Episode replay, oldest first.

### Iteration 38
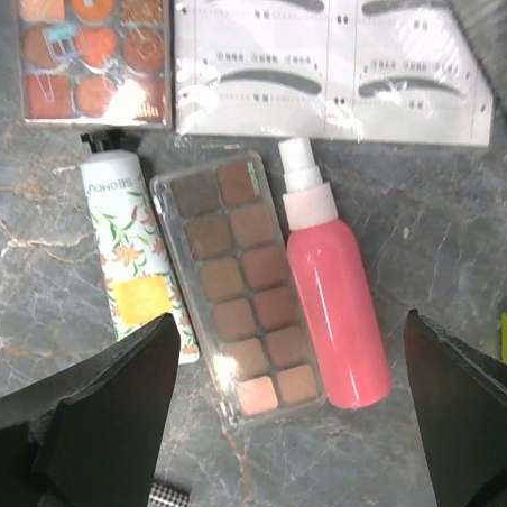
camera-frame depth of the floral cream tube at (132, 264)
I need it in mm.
219 mm


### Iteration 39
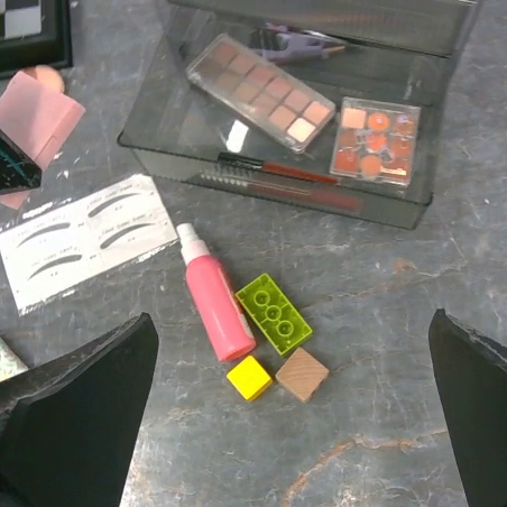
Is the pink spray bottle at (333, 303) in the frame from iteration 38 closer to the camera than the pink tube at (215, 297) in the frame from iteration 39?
yep

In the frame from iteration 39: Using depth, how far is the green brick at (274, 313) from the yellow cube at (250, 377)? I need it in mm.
59 mm

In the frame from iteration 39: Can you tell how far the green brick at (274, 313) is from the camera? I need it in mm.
406 mm

